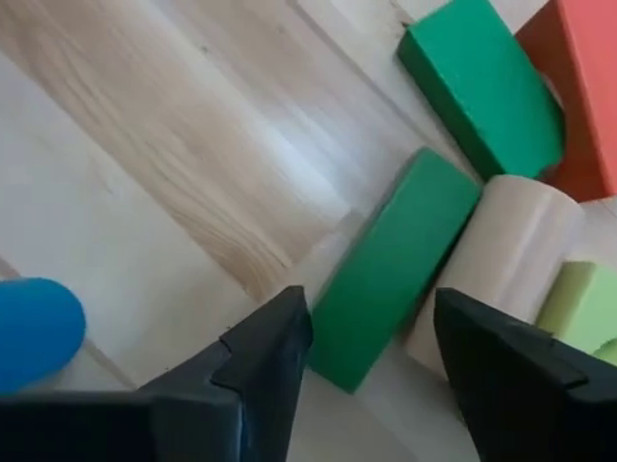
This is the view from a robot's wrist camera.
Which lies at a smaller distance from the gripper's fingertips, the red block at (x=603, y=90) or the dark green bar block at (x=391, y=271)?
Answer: the dark green bar block
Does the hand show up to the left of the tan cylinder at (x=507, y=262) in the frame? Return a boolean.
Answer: true
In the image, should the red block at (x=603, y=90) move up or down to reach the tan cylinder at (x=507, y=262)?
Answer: down
